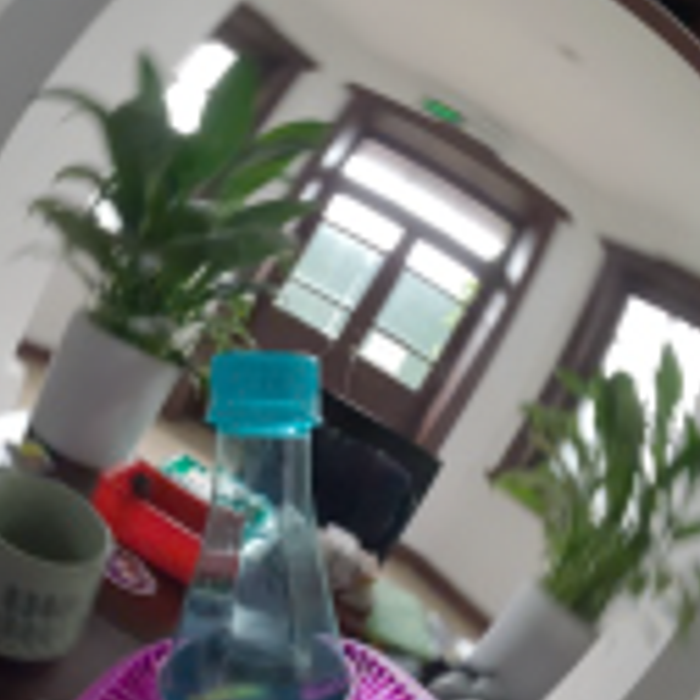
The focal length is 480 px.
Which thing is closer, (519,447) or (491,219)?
(519,447)

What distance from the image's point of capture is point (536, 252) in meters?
3.500

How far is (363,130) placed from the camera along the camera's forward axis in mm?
3814

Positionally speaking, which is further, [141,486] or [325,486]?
[325,486]

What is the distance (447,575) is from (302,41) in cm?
443.1

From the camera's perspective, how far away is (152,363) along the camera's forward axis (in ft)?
1.698

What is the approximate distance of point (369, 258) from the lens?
12.712 feet

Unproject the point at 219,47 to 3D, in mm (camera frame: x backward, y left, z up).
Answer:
(-3213, 852, 2483)

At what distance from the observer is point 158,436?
303.3 centimetres

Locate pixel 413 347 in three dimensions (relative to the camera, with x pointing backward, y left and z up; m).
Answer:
(-3.849, -0.511, 0.034)

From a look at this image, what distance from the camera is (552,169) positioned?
11.548 feet

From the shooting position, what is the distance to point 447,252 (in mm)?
3870

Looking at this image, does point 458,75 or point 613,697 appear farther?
point 458,75

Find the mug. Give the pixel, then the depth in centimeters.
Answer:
(13, 558), 18.6 centimeters

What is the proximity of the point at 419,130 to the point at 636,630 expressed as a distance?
350.1 centimetres

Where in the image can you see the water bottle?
[258, 658]

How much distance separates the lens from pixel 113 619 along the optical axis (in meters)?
0.299

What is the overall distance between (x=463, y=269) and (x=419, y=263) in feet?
1.205

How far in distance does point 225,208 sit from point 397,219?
11.451 ft
